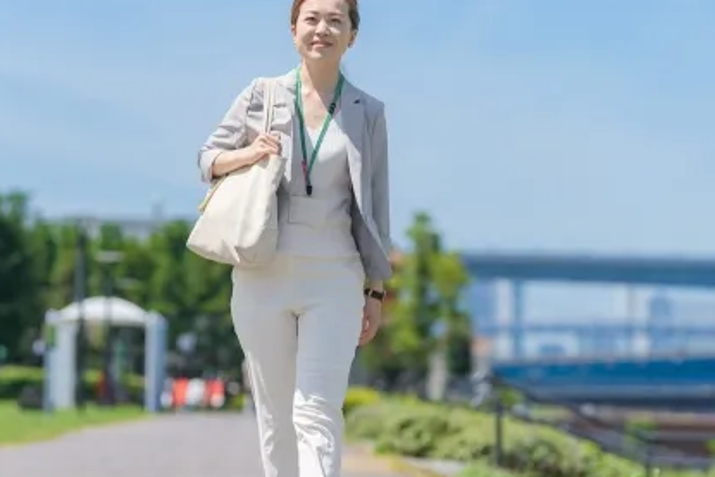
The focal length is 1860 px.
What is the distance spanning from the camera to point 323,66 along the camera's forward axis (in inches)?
237

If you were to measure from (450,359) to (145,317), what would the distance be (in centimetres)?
1129

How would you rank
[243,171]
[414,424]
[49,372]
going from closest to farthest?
[243,171] → [414,424] → [49,372]

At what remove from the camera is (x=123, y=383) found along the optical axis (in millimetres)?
67146

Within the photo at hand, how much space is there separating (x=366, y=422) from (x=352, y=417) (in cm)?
272

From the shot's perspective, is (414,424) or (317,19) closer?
(317,19)

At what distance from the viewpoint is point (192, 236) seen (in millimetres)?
5923

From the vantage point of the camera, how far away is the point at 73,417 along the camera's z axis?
4005 centimetres

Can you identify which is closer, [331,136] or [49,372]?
[331,136]

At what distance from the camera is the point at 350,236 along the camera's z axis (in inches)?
235

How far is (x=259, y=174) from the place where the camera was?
5840mm

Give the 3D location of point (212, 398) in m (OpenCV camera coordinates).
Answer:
(-5.60, 6.20, 71.87)

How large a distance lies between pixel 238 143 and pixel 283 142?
21cm

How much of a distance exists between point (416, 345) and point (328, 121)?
5265 cm

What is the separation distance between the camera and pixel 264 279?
5.90 meters

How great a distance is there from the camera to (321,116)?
6035 millimetres

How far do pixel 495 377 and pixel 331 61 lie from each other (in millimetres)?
13377

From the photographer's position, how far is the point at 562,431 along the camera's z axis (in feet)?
67.1

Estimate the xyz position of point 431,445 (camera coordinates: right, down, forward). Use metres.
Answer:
(0.83, 2.32, 20.93)

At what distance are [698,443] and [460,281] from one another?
13.8 m

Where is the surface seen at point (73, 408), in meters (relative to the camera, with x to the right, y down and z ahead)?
(-7.40, 4.44, 48.18)

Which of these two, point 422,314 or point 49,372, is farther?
point 422,314

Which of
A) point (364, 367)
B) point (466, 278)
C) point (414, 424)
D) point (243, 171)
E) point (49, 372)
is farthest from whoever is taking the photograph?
point (364, 367)
